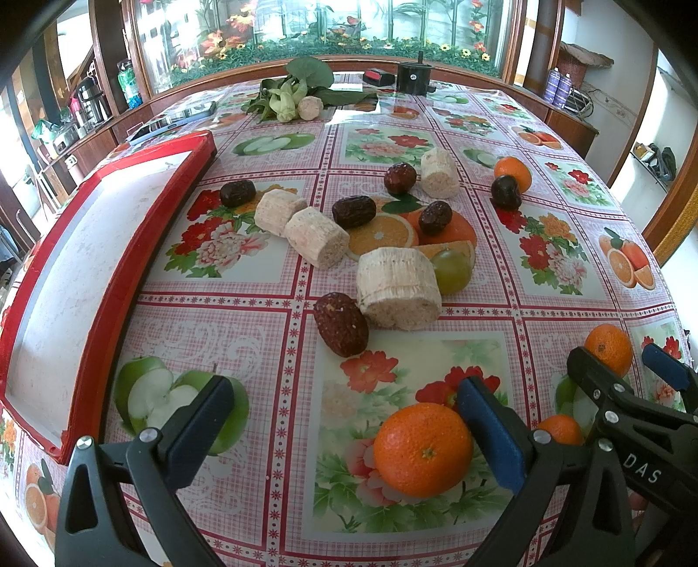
How do the black box at 412,76 and the red-rimmed tray at 131,244 compare, which is closer to the camera?
Answer: The red-rimmed tray
distance camera the orange at 423,449
Answer: ~3.0 inches
Given the spot at 526,234 and the spot at 419,253, return the one closer to the camera.
Answer: The spot at 419,253
Which one's further back, the spot at 200,448 or the green grape at 452,271?
Answer: The green grape at 452,271
distance camera the spot at 464,444
Answer: ~3.1 inches
